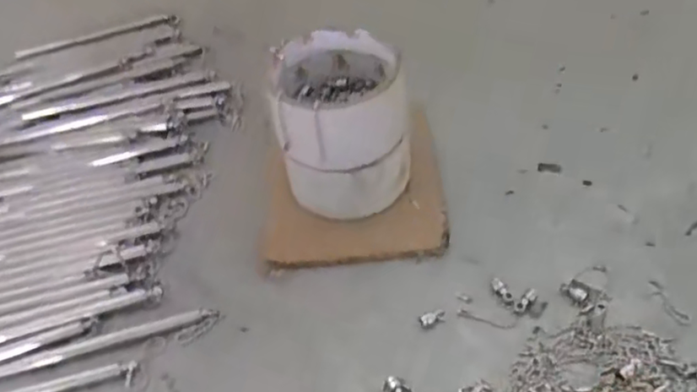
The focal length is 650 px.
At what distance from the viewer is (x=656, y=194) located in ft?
1.412

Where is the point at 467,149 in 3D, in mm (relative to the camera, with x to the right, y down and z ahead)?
(86, -33, 465)

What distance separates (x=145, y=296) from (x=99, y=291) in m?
0.030

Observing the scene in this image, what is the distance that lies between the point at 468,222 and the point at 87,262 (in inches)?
9.85

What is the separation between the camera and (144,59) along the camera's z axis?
56.7 cm

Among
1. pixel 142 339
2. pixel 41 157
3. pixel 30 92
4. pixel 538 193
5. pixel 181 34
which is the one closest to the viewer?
pixel 142 339

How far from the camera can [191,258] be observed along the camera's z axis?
42.3 cm

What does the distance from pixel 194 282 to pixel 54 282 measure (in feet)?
0.296

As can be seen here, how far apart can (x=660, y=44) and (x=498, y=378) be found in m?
0.343

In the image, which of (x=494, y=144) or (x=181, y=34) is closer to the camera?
(x=494, y=144)

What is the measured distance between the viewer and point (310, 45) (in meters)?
0.415

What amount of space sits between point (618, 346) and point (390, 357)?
125mm

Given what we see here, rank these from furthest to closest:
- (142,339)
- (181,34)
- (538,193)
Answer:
(181,34), (538,193), (142,339)

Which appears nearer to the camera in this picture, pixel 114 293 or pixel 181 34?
pixel 114 293

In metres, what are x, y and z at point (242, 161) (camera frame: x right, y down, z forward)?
(-0.079, -0.025, 0.481)

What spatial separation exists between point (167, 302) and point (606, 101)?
0.348 metres

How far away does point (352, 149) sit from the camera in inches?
14.93

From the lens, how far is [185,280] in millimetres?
412

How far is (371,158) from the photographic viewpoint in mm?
391

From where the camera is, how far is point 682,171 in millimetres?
443

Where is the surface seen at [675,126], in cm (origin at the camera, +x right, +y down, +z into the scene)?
(23.9, -5.1, 47.4)

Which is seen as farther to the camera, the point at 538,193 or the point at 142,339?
the point at 538,193

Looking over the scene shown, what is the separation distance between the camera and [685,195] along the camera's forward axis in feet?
1.403
